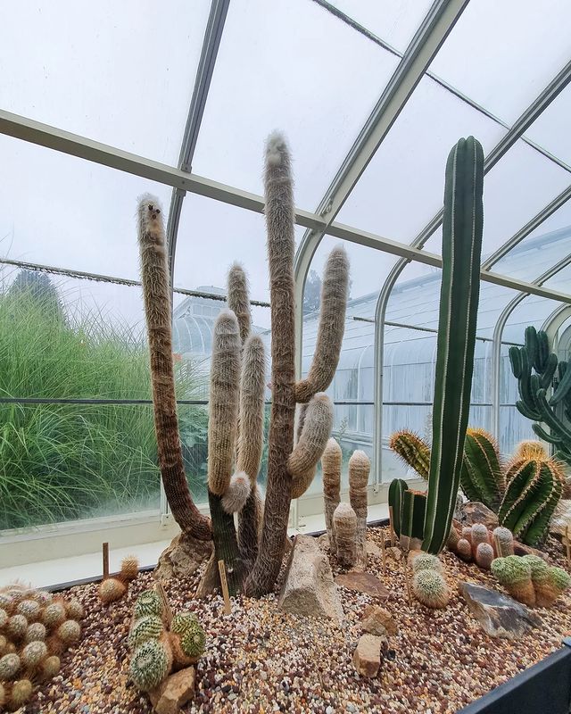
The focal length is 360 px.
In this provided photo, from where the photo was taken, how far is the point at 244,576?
49.9 inches

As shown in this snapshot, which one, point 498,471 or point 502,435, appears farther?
point 502,435

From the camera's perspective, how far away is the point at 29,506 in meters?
2.01

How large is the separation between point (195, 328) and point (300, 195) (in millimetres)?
1114

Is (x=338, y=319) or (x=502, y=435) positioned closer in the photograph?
(x=338, y=319)

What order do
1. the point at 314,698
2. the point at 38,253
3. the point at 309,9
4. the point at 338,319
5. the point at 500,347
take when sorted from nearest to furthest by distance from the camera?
the point at 314,698 → the point at 338,319 → the point at 309,9 → the point at 38,253 → the point at 500,347

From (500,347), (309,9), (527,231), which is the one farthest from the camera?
(500,347)

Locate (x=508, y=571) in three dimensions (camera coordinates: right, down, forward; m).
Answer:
(0.77, 0.74, 1.23)

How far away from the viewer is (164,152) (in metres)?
1.81

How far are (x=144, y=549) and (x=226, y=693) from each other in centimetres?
154

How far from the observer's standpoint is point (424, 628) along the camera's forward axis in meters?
1.09

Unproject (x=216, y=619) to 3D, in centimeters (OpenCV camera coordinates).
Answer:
(-21, 78, 107)

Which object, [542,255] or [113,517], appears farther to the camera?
[542,255]

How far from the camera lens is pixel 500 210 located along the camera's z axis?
114 inches

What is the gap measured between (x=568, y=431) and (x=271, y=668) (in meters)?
3.59

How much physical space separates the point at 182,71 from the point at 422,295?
2735mm

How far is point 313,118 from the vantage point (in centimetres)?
200

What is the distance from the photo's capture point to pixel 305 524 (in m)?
2.57

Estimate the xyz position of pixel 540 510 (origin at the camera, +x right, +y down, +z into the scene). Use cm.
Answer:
(116, 70, 163)

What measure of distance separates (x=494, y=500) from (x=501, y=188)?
225 centimetres

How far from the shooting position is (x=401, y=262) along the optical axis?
120 inches

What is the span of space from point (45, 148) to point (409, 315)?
315cm

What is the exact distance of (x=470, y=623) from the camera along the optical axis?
1130 millimetres
